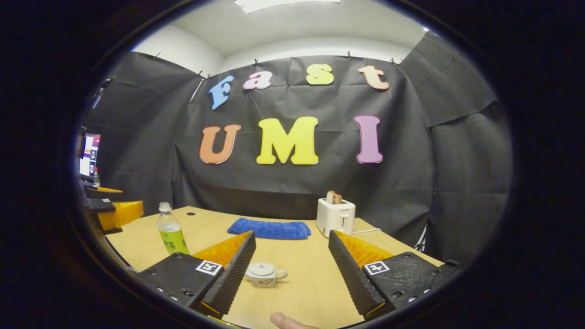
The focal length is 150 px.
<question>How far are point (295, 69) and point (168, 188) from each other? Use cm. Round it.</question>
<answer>Roughly 145cm</answer>
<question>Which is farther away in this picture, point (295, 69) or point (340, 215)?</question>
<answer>Point (295, 69)</answer>
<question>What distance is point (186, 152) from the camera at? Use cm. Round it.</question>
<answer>Roughly 95cm</answer>
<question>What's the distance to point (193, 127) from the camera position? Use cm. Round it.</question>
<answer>Roughly 97cm</answer>
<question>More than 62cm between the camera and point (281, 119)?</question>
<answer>Yes</answer>
